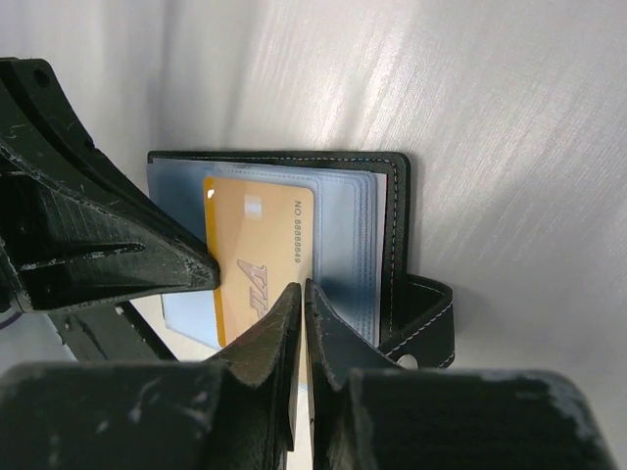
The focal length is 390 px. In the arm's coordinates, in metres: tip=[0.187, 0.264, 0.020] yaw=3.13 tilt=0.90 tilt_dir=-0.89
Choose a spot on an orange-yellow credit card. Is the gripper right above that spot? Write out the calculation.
Orange-yellow credit card: pixel (257, 245)
Going straight down, the gripper lands at: (320, 283)
Gap right in the image ~ -0.025 m
Gap up in the image ~ 0.014 m
Image right, in the arm's axes = (cos(yaw), sin(yaw)) = (cos(3.13), sin(3.13)) = (-1.000, 0.012)
Image up, in the arm's axes = (-sin(yaw), cos(yaw)) = (-0.012, -1.000)
Move = gap right * image right + gap up * image up = -0.025 * (-1.000, 0.012) + 0.014 * (-0.012, -1.000) = (0.025, -0.014) m
New position = tip + move = (0.187, 0.264) + (0.025, -0.014) = (0.212, 0.250) m
Length of the move = sqrt(0.025**2 + (-0.014)**2) = 0.029 m
Lined up (within 0.02 m)? 0.029 >= 0.02, so no
